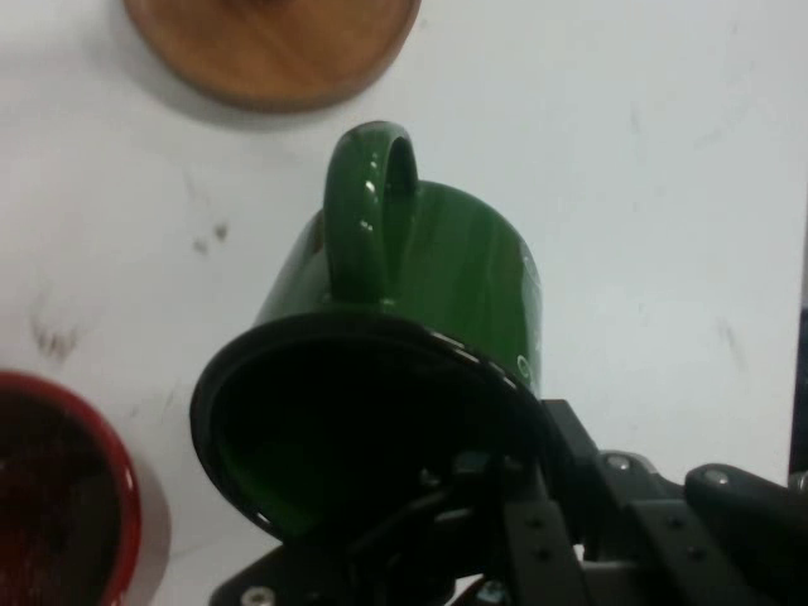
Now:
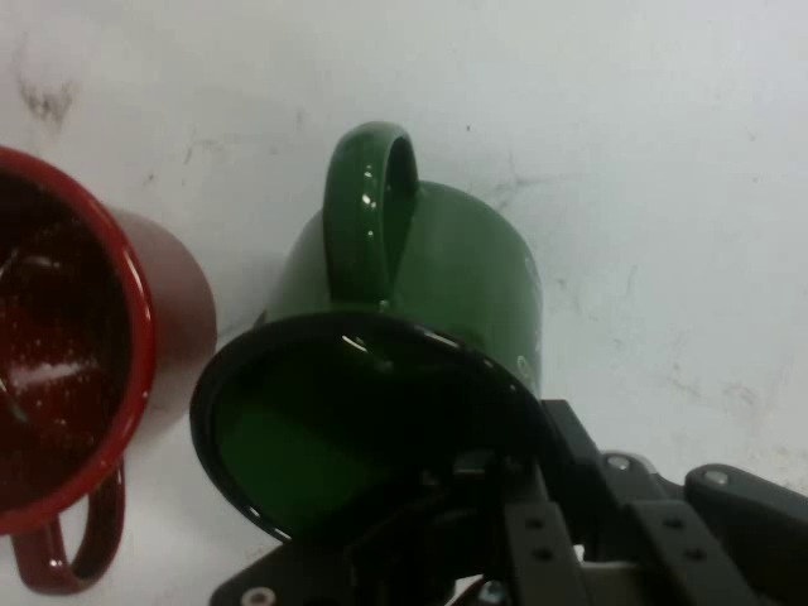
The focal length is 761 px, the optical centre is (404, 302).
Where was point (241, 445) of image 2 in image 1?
moved
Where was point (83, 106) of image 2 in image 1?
[87, 348]
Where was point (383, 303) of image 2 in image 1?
moved
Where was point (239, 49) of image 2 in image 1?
[230, 315]
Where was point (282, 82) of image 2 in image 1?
hidden
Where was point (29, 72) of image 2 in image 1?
[46, 315]
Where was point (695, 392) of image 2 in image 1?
out of view
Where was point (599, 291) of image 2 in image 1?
hidden
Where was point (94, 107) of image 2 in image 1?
[96, 350]
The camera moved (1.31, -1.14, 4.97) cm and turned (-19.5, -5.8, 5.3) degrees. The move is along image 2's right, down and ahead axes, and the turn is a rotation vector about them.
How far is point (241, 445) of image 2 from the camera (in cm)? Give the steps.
Same point in image 1: it moved, so can't triangulate
Depth ~ 18.6 cm
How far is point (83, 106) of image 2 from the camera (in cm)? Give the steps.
Same point in image 1: (87, 348)
Lens distortion: small
Without the rotation = (87, 348) rotated by (19.5, 5.8, -5.3) degrees = (160, 113)
Disparity in x = 160 - 83 = 77 px
Pixels from centre = 160 - 404 = -244 px
Depth = (focal length * move right - pixels from centre * move ahead) / disparity = (761 * 1.31 - (-244) * 4.97) / 77 = (996.91 - (-1212.68)) / 77 = 2209.59 / 77 = 28.7 cm
